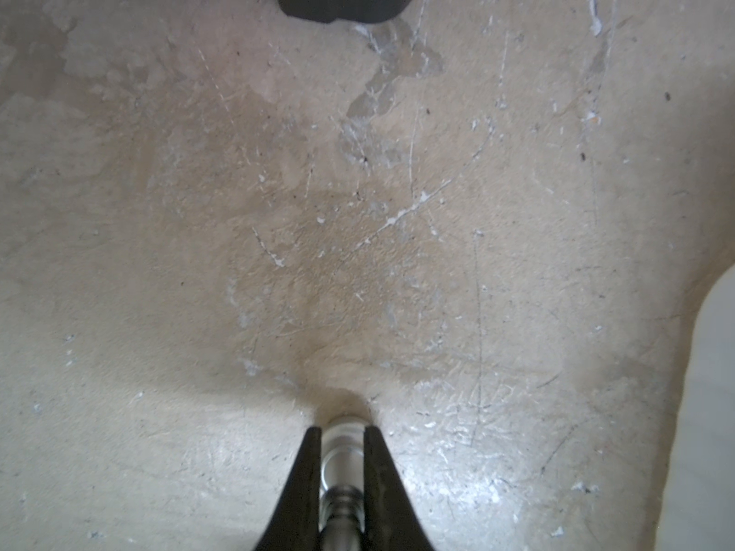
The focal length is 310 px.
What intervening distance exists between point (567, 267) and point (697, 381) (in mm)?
61

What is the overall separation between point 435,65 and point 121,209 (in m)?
0.136

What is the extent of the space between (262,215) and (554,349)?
0.131 meters

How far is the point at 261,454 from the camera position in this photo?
4.86 inches

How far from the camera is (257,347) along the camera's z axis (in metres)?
0.122

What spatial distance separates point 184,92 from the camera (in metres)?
0.114

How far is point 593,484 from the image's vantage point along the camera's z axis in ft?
0.461

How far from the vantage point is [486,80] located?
0.128 m

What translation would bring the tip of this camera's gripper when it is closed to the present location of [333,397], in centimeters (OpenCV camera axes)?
(-0.7, -0.2, 3.0)

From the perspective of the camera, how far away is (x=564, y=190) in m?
0.134

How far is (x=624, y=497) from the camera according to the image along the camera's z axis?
0.142 meters

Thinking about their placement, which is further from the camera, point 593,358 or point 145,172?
point 593,358

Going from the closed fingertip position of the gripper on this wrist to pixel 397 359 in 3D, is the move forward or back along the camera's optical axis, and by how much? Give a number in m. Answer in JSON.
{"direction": "forward", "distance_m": 0.033}

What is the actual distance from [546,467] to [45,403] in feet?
0.674

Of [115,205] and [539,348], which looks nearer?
[115,205]

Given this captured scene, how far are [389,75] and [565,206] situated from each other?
0.088 m

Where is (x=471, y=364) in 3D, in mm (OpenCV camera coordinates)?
(42, 34, 132)

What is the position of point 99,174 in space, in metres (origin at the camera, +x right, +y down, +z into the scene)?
(-0.104, -0.037, 0.112)

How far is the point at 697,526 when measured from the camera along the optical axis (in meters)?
0.123

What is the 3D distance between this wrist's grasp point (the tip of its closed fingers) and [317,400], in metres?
0.033

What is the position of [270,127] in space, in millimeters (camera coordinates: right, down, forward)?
(-39, -55, 119)

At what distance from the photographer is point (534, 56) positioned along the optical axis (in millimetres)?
130

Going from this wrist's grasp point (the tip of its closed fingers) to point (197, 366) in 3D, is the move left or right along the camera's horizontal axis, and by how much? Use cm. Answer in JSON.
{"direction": "left", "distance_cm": 6.1}

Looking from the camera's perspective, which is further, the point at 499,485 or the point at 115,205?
the point at 499,485

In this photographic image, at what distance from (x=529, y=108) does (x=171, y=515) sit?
213 mm
